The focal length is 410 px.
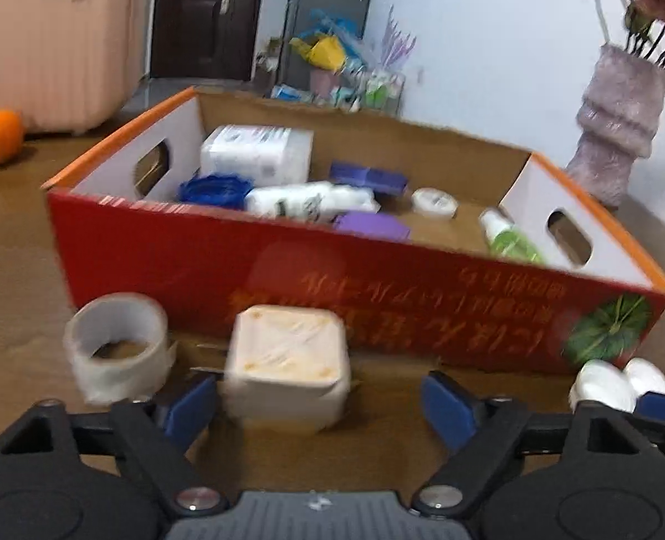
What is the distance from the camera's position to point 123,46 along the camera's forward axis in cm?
36.4

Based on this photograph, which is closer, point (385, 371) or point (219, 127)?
point (385, 371)

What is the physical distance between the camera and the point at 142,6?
39.2 cm

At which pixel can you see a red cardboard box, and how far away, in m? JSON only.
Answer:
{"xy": [379, 288], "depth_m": 0.168}

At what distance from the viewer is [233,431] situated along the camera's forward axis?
0.151 metres

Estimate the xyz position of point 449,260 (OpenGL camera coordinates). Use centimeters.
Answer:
(4.6, 0.4, -15.9)

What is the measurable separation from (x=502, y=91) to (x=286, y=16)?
1991 millimetres

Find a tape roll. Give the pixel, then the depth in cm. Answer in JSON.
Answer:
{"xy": [119, 344], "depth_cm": 17.2}

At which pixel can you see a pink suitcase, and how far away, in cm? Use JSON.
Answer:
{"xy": [19, 34], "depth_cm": 28.4}

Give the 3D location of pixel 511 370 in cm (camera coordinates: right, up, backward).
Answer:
(9.6, -5.3, -20.2)

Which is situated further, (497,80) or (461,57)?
(461,57)

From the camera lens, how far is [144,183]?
24.3 centimetres

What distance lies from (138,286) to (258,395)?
0.072 metres

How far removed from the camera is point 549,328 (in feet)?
0.600

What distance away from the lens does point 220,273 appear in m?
0.161

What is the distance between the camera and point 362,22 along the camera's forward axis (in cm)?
252.0

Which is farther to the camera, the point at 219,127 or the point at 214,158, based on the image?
the point at 219,127

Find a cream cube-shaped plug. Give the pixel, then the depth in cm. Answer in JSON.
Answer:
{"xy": [288, 366], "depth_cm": 14.4}

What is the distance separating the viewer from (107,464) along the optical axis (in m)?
0.124

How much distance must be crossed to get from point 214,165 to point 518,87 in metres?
1.085

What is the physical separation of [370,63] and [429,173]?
197.8cm
